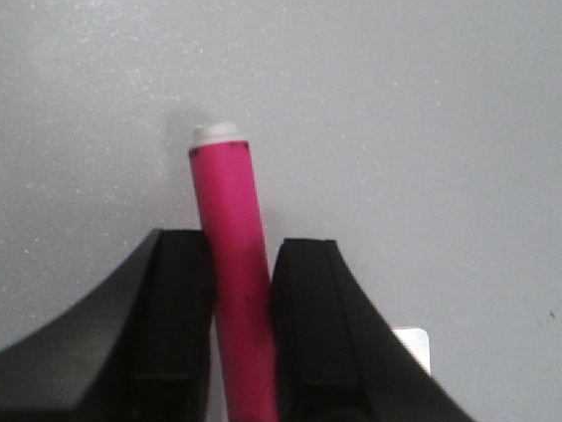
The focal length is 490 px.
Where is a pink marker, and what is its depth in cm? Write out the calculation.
Location: (220, 153)
Edge pixels: (216, 279), (268, 271)
Apparent size = √((268 − 216)² + (279 − 271)²) = 53 px
Actual size ≈ 1.2 cm
Depth = focal length × actual size ÷ apparent size = 490 × 1.2 ÷ 53 = 11.1 cm
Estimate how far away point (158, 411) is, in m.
0.075
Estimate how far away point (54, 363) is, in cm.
6.8
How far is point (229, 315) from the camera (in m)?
0.108
